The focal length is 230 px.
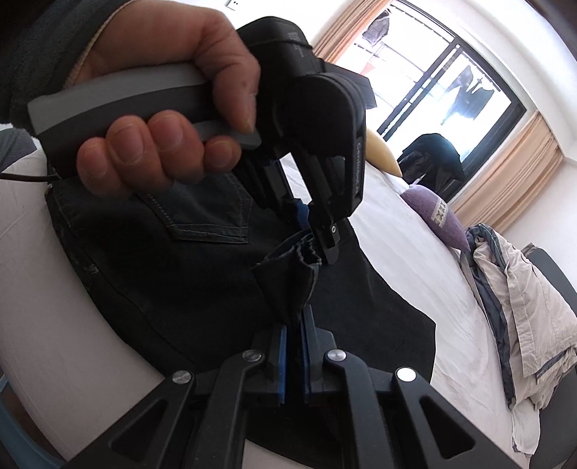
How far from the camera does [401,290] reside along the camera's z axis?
36.2cm

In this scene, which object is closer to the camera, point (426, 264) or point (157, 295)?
point (157, 295)

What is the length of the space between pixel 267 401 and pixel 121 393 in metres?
0.101

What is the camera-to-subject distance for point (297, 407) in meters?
0.122

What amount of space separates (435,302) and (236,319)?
468 mm

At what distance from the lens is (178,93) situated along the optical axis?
3.10 inches

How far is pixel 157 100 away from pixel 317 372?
0.405 feet

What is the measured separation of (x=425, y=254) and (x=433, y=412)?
0.669m

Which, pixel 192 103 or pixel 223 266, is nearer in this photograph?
pixel 192 103

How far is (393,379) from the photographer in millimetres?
62

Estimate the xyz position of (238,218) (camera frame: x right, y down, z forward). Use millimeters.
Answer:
(-51, -17, 230)

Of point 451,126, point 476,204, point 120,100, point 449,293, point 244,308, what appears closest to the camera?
point 120,100

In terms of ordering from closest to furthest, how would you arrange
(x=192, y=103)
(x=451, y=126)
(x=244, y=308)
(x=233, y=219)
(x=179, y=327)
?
1. (x=192, y=103)
2. (x=179, y=327)
3. (x=244, y=308)
4. (x=233, y=219)
5. (x=451, y=126)

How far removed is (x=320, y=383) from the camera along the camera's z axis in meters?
0.065

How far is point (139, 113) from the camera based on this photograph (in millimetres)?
69

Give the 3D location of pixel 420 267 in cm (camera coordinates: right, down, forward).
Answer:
(32.9, 7.7, 50.4)

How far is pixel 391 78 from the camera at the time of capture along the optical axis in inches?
103.51

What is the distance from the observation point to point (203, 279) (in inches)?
6.37

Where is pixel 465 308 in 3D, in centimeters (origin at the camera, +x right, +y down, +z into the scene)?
(59.2, 23.3, 57.3)

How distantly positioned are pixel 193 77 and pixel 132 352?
15.8 centimetres

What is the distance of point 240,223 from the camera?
22.6cm

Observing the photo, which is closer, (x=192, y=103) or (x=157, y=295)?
(x=192, y=103)

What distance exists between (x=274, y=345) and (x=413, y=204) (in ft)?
3.408
